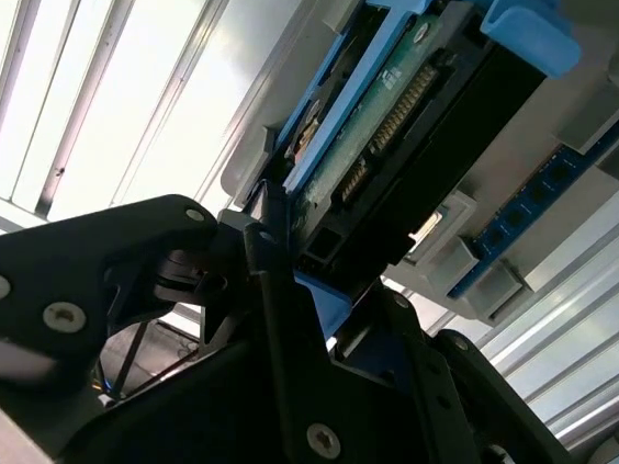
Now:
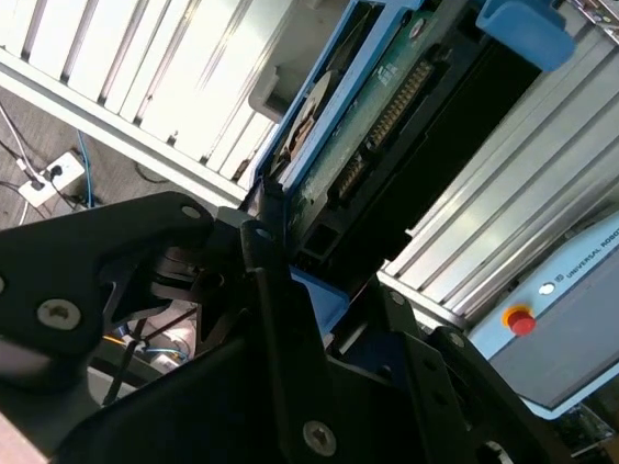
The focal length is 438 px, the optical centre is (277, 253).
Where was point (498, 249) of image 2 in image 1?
[605, 383]
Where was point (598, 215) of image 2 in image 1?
out of view
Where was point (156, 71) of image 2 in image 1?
[64, 134]
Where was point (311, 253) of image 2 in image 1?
moved
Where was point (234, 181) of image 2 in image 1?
hidden
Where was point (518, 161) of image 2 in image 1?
out of view
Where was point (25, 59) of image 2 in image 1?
out of view
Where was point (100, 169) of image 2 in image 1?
hidden
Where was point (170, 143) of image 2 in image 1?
hidden
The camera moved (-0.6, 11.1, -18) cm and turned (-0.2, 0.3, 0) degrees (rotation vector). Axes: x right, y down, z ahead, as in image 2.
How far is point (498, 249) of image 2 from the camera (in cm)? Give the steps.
In image 1: (605, 383)
Lens distortion: small
Without the rotation = (605, 383) rotated by (0.2, -0.3, 0) degrees = (601, 381)
Disparity in y = 381 - 249 = 132 px
Pixels from centre = 381 - 253 = 128 px
Depth = (focal length × move down - pixels from centre × move ahead) / disparity = (438 × 11.1 - 128 × (-18)) / 132 = (4861.8 - (-2304)) / 132 = 7165.8 / 132 = 54.3 cm
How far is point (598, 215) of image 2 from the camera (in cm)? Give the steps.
In image 1: out of view, so can't triangulate
Depth ≈ 50.0 cm
